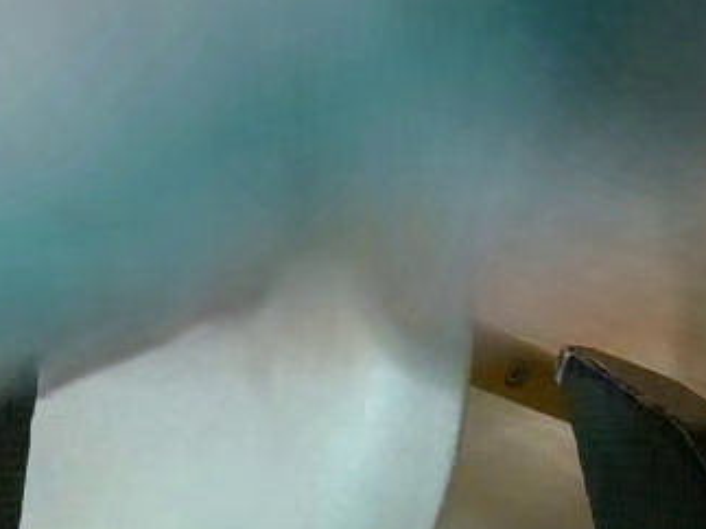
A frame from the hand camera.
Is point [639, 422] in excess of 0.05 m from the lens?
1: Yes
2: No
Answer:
1
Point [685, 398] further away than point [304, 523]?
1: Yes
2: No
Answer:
2
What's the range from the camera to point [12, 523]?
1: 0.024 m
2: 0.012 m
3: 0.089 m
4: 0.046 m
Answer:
3
